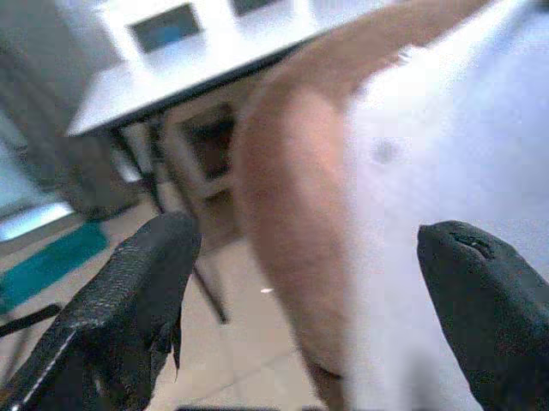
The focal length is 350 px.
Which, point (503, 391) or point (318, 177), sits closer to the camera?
point (503, 391)

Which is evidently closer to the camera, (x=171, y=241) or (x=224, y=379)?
(x=171, y=241)

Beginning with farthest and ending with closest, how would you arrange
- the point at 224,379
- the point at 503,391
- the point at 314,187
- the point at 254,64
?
the point at 224,379, the point at 254,64, the point at 314,187, the point at 503,391

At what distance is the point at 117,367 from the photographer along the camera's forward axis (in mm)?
62

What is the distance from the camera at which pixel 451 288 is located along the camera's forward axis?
0.084 m

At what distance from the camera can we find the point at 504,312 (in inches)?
2.56

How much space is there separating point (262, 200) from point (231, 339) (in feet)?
2.146

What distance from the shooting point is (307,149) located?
1.598ft

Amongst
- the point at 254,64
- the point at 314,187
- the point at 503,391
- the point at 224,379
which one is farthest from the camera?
the point at 224,379

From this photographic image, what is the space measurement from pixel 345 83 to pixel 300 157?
186 millimetres

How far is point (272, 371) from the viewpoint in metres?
0.872

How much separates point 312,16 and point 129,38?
603 mm

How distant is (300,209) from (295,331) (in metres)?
0.151

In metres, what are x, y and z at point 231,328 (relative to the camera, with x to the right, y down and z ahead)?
(-0.136, 0.350, 0.989)

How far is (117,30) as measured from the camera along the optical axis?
1.054m

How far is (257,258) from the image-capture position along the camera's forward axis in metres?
0.428

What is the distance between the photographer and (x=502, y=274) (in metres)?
0.069

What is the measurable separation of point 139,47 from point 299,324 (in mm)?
1044

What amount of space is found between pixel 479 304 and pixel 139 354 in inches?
2.71

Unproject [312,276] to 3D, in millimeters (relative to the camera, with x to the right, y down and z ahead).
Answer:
(39, 83, 405)

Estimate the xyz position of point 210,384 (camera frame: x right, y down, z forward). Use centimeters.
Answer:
(-17.4, 45.7, 88.3)

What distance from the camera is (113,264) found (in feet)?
0.228
